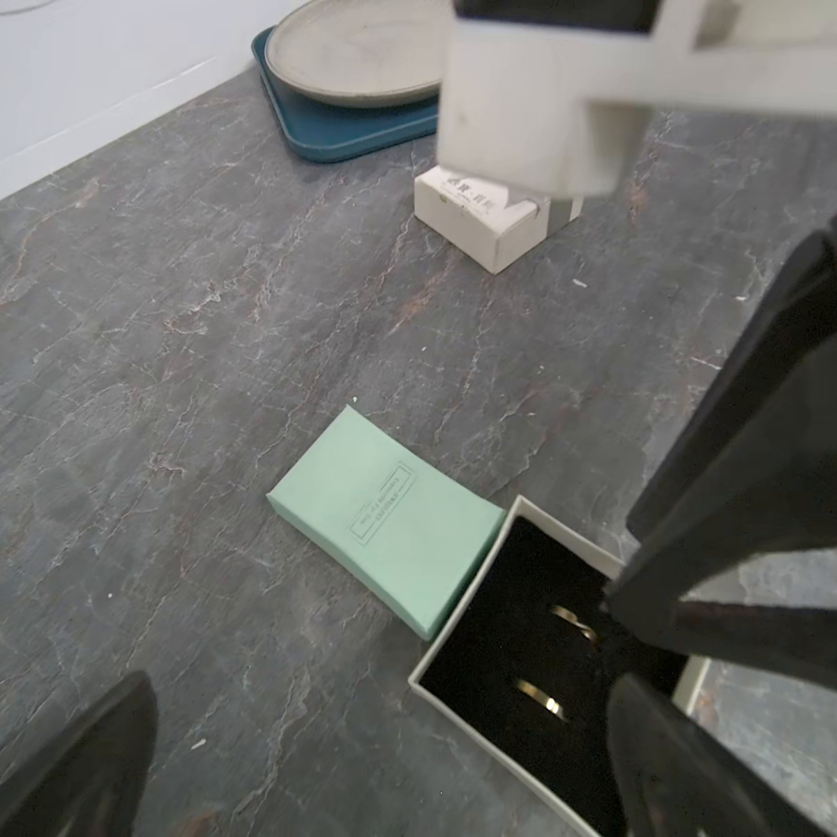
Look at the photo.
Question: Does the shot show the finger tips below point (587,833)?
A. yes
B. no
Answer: B. no

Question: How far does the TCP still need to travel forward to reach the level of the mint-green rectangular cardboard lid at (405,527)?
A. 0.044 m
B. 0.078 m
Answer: B. 0.078 m

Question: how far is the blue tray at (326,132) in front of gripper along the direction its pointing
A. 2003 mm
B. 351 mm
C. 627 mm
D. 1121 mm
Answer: B. 351 mm

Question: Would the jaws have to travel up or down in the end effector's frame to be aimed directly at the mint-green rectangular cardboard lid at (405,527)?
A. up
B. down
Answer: B. down

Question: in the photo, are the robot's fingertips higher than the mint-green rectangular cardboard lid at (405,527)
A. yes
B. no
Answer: B. no

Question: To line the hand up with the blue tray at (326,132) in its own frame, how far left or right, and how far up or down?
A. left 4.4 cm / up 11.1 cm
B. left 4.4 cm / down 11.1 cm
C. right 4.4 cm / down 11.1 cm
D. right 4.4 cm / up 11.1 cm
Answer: A. left 4.4 cm / up 11.1 cm

